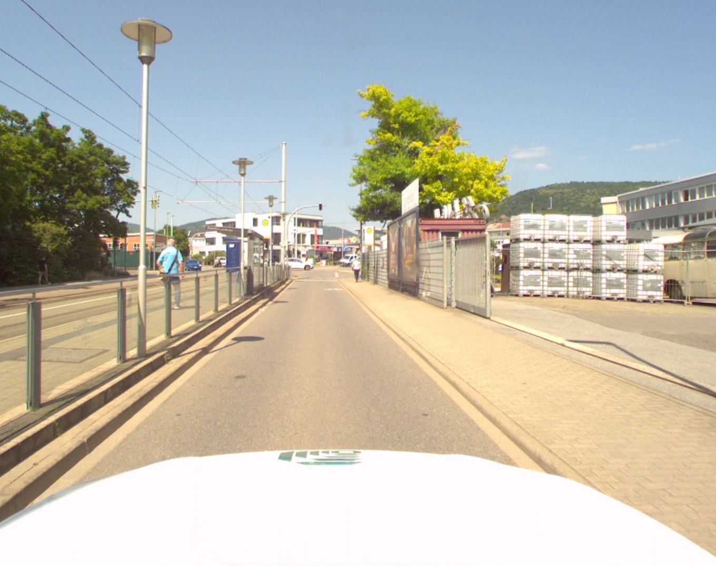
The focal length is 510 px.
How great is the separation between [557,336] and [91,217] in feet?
103

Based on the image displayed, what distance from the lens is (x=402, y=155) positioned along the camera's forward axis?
35.2 m

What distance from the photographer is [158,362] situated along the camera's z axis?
6754mm

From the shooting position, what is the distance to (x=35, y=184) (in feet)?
95.2

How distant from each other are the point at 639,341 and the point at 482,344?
3072 mm

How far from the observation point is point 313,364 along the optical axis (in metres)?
7.55

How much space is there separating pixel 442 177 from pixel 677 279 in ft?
49.8

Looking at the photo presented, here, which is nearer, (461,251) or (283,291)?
(461,251)

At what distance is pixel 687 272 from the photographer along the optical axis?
2069 cm

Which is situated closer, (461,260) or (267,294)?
(461,260)

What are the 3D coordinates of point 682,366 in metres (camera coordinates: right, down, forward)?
(4.46, 1.13, 7.60)

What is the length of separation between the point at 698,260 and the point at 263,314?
16371 millimetres

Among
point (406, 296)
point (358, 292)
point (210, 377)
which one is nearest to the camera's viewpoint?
point (210, 377)

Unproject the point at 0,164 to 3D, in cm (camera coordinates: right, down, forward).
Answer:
(-1753, -571, 2312)

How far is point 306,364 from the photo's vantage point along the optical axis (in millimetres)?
7534

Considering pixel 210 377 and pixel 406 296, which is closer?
pixel 210 377

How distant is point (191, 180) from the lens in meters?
37.3

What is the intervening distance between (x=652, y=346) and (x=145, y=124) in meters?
8.99

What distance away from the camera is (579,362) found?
7341 mm

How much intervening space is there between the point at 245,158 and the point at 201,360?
9.50 meters

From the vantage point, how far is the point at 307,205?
1740 inches

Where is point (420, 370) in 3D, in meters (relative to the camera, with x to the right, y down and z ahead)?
(0.81, 1.18, 7.21)

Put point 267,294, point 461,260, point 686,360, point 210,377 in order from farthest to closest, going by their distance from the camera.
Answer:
point 267,294 > point 461,260 > point 686,360 > point 210,377
